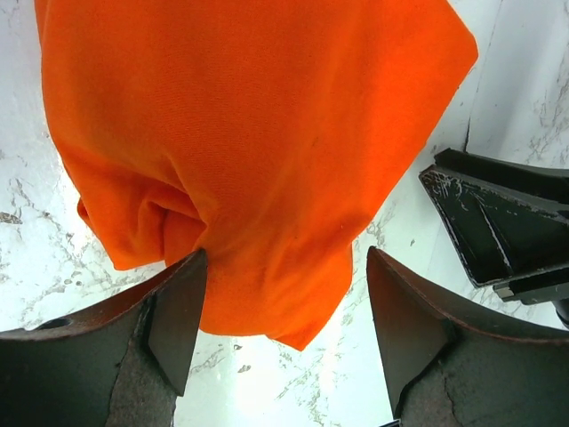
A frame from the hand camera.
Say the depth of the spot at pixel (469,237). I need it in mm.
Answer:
The depth is 225 millimetres.
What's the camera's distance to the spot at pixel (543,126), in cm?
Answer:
Close to 29.7 centimetres.
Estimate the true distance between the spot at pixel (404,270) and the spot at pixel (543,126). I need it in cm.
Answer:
~27.0 centimetres
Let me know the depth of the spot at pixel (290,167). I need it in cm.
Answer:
15.1 centimetres from the camera.
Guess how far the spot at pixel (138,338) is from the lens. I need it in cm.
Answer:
It's 8.2 centimetres away.
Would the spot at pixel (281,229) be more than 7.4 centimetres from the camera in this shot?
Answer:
yes
